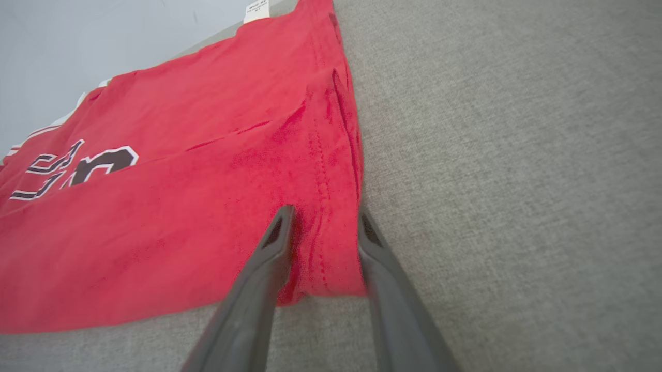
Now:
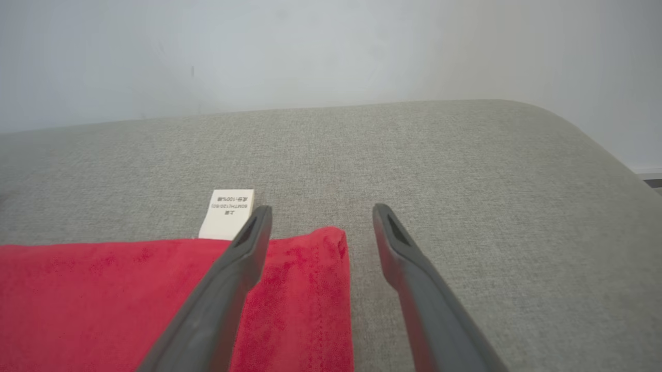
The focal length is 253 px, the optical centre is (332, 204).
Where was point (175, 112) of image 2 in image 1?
hidden
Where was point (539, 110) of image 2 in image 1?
out of view
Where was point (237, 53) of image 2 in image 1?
out of view
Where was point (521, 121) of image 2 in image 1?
out of view
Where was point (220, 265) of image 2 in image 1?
on the gripper
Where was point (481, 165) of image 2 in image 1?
out of view
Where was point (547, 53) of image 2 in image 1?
out of view
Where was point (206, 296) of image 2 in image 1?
on the gripper
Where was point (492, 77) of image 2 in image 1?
out of view
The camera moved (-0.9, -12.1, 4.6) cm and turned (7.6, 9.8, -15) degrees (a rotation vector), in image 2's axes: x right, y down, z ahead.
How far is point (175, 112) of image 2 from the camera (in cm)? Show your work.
Same point in image 1: hidden, so can't triangulate
Depth by eye ~ 41.7 cm
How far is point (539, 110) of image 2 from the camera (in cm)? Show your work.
Same point in image 1: out of view, so can't triangulate
Depth by eye ~ 27.6 cm
